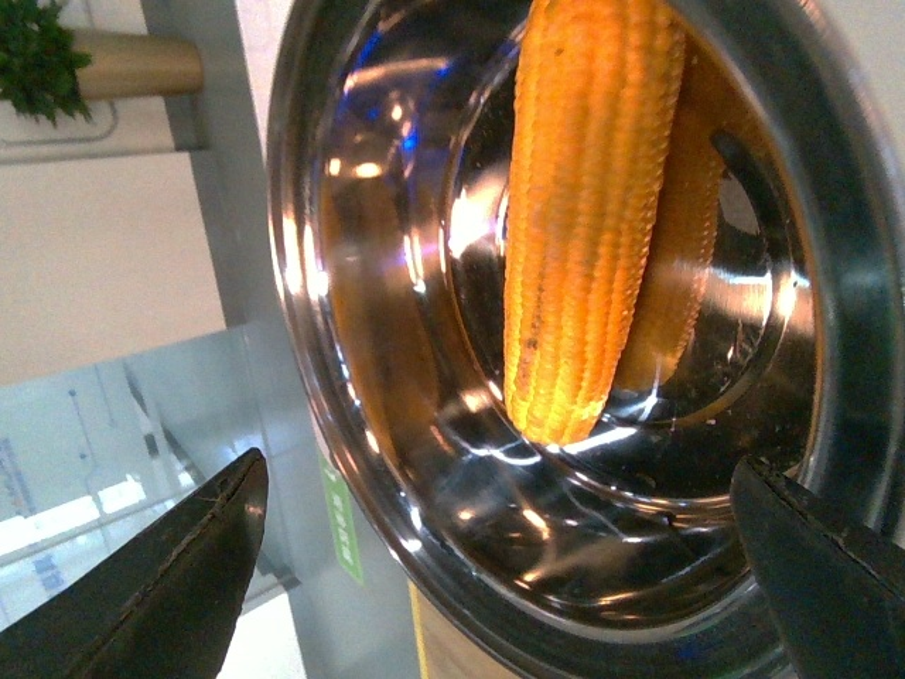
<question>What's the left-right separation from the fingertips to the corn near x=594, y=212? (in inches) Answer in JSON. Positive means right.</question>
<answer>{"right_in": 1.3}</answer>
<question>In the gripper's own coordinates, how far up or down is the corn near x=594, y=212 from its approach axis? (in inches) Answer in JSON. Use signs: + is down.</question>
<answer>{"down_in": -0.8}</answer>
